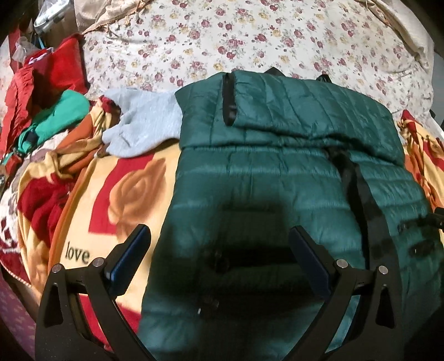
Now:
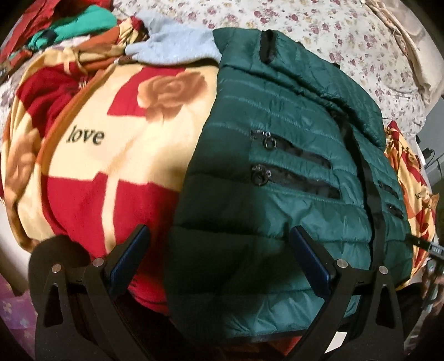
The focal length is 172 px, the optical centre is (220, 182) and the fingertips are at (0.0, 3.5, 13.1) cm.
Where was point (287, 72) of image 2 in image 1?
[257, 127]
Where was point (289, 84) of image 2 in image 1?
[263, 141]
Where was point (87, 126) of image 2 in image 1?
[76, 244]
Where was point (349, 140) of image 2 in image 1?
[353, 193]
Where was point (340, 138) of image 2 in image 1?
[342, 194]
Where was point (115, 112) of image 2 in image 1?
[94, 229]
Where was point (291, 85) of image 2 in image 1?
[267, 141]
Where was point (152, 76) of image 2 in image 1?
[123, 174]
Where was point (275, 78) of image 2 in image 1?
[243, 142]
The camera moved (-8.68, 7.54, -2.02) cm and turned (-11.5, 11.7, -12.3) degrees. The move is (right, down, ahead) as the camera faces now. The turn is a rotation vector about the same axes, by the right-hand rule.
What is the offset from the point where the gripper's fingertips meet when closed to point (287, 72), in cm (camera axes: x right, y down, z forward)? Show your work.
In image 1: (257, 127)
Lens distortion: too large to triangulate
Depth ~ 23.0 cm
Right of the camera ~ 11.3 cm
Down from the camera ~ -18.5 cm
Offset = (right, down, depth) - fingertips = (11.3, -18.5, 23.0) - (0.0, 3.5, 13.1) = (11.3, -22.0, 9.9) cm
Between the fingers? no
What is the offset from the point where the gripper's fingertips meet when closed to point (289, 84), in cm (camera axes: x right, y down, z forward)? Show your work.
In image 1: (263, 141)
Lens distortion: too large to triangulate
Depth ~ 24.0 cm
Right of the camera ~ 11.7 cm
Down from the camera ~ -16.7 cm
Offset = (right, down, depth) - fingertips = (11.7, -16.7, 24.0) - (0.0, 3.5, 13.1) = (11.7, -20.2, 10.9) cm
Between the fingers? no
